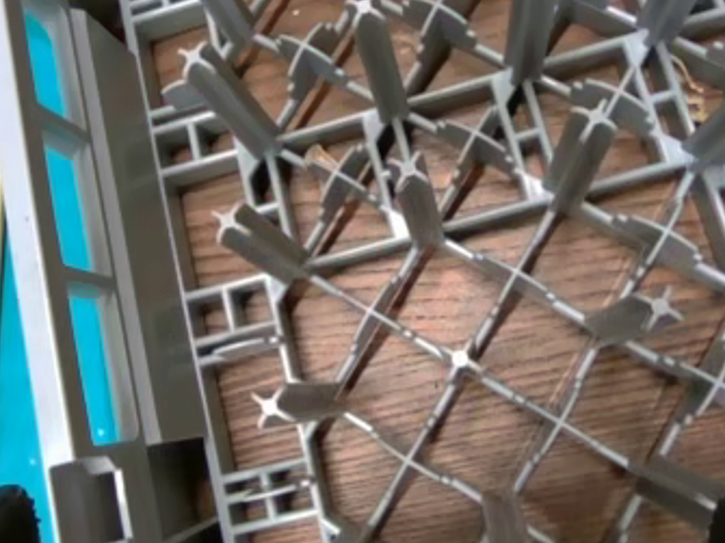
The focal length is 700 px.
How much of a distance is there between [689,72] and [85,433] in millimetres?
253

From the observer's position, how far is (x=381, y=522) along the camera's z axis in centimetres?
26.8

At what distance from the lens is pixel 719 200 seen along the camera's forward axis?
256mm

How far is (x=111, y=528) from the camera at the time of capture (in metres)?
0.204

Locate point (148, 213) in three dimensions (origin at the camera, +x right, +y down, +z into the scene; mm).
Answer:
(-81, -22, 268)

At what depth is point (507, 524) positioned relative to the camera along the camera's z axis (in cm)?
19.5

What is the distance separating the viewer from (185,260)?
11.41 inches

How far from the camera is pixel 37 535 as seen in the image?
0.096 metres

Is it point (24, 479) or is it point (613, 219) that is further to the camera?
point (24, 479)

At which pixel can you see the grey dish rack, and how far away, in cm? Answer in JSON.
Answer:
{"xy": [550, 208], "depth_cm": 26.4}

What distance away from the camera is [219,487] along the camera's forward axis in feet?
0.867

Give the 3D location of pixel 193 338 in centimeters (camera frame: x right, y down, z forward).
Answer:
(-6.6, 2.6, 27.6)

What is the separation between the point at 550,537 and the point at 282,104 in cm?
20.2

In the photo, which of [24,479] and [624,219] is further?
[24,479]

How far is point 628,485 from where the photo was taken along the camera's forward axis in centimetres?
25.6

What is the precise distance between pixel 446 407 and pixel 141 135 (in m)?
0.163

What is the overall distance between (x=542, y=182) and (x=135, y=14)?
0.189m
